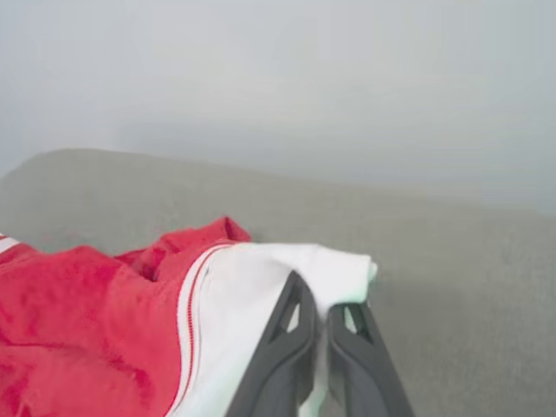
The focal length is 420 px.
Q: Check: point <246, 95> nearer than 1.1 m to camera? Answer yes or no.
A: Yes
Q: Find the distance between point <462, 33> and the camera.
A: 0.466 m
Q: Which is at less depth: point <71, 16> or point <460, 15>?
A: Point <460, 15>
Q: Estimate the distance from the camera to point <458, 48>.
A: 0.480 m
